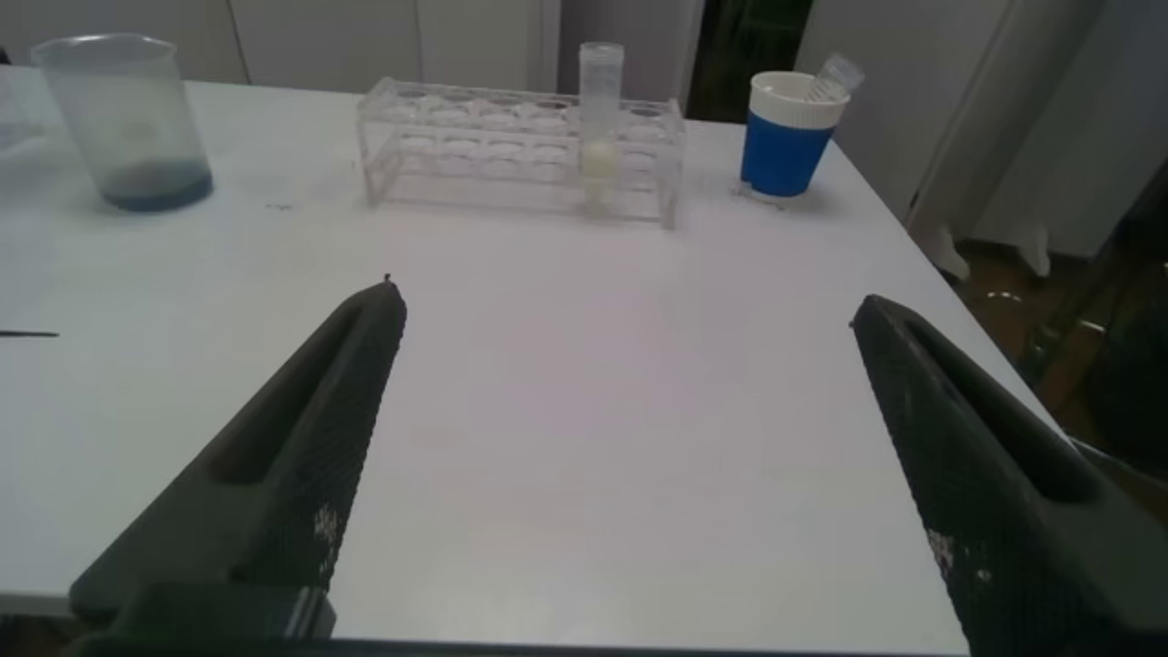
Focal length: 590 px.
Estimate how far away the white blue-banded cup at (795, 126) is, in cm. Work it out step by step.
Actual size ~ 10.1 cm
Edges: (787, 195), (802, 74)
Size in the image = sqrt((802 - 787)**2 + (195 - 74)**2) = 122 px
Distance from the camera = focal length * actual size / size in the image = 590 * 10.1 / 122 = 48.8 cm
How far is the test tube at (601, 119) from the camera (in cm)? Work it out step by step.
Actual size ~ 9.4 cm
Edges: (601, 42), (601, 181)
Size in the image = 181 - 42 = 139 px
Distance from the camera = focal length * actual size / size in the image = 590 * 9.4 / 139 = 39.9 cm
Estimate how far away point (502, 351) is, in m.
0.337
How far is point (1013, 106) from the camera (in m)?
1.495
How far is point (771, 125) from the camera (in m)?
0.464
